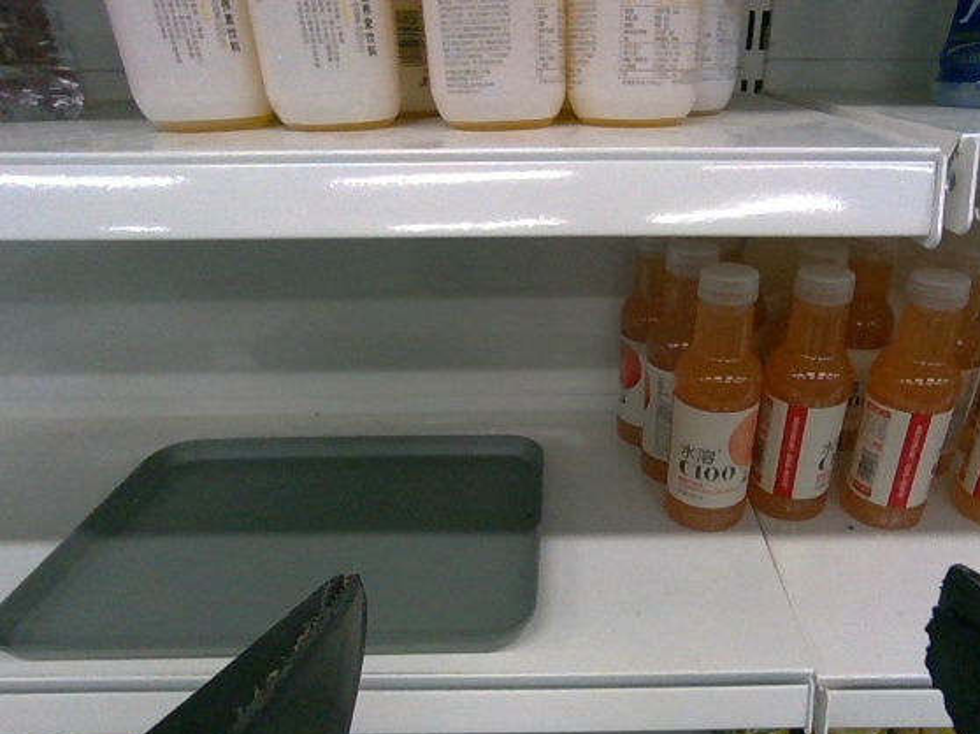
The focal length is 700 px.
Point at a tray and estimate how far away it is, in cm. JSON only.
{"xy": [146, 566], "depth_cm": 50.0}
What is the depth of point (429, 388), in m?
0.688
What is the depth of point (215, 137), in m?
0.306
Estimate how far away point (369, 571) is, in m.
0.490
